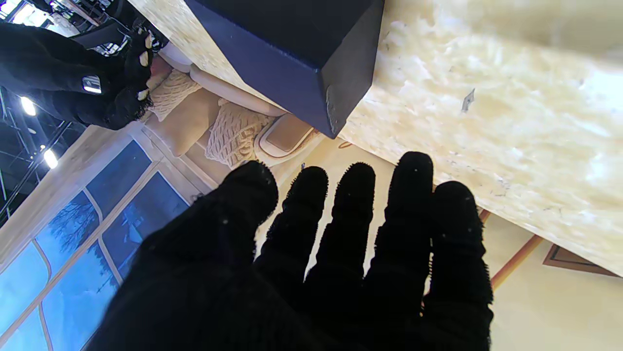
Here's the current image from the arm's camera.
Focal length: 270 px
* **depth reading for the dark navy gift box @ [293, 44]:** 17 cm
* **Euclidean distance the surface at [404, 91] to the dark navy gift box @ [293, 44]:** 14 cm
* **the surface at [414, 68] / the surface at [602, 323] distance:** 37 cm
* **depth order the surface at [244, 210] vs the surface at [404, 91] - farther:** the surface at [404, 91]
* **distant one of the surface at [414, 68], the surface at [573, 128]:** the surface at [414, 68]
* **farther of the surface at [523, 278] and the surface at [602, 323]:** the surface at [523, 278]
